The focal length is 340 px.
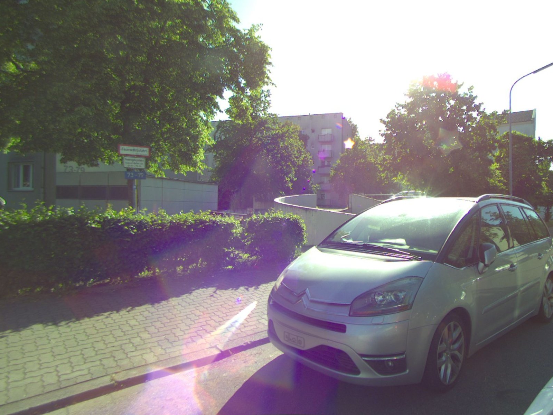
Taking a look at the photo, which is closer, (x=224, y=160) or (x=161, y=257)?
(x=161, y=257)

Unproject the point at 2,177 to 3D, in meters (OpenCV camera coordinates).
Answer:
(-12.76, -1.35, 16.57)

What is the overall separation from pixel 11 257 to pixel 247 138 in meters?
22.6

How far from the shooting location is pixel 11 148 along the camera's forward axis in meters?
8.31

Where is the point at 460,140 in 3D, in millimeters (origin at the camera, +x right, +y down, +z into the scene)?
(7045, -2453, 12789)

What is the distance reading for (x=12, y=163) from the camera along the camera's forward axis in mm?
16579

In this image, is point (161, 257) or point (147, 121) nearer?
point (161, 257)

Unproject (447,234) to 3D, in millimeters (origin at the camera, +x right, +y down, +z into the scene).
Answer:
(1597, 243, 3136)

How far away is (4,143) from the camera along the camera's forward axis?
944 centimetres

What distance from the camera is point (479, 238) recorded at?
3277 mm

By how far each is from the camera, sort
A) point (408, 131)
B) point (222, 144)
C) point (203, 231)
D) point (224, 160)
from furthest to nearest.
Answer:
point (224, 160) → point (222, 144) → point (408, 131) → point (203, 231)

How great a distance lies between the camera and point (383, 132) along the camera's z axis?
589 inches

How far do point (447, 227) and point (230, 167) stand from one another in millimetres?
23052

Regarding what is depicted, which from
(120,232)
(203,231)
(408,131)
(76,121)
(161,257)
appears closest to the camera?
(120,232)

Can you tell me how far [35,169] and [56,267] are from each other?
1306 cm

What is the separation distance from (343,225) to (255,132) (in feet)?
77.0

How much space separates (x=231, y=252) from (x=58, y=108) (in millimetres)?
4962

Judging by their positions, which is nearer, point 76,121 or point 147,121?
point 76,121

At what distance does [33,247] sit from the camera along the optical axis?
5.15m

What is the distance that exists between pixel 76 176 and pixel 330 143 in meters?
50.2

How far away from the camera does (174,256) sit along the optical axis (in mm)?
6450

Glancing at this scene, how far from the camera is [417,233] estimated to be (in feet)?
10.9

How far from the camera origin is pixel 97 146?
26.4 feet
